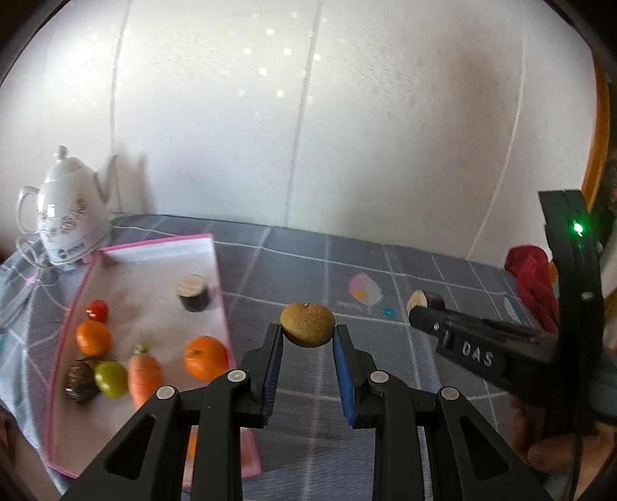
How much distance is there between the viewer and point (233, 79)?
0.27 m

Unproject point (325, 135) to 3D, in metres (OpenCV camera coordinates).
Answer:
(0.030, -0.211, 0.330)

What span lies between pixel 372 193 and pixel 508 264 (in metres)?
0.42

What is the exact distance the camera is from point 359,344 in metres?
0.25

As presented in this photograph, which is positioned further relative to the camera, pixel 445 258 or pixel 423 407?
pixel 445 258

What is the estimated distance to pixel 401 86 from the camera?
264 millimetres

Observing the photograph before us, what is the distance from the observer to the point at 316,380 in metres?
0.21

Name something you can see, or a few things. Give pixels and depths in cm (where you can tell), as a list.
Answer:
- mat [309, 262]: 35.2 cm
- pink-rimmed tray [216, 295]
- teapot [69, 216]
- kiwi [307, 325]: 11.7 cm
- grey patterned tabletop [400, 350]: 24.5 cm

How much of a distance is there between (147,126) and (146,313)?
349mm

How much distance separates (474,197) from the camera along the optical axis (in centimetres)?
36.1

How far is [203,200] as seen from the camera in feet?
1.33

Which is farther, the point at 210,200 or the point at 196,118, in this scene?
the point at 210,200

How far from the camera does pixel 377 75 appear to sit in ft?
0.85

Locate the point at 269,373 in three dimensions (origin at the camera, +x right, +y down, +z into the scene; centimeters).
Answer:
(-1.4, 4.0, 8.3)

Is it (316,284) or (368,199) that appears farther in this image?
(368,199)

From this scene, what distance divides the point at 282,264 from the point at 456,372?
27.6 cm

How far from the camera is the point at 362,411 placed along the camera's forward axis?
66mm

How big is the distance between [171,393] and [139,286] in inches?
10.28
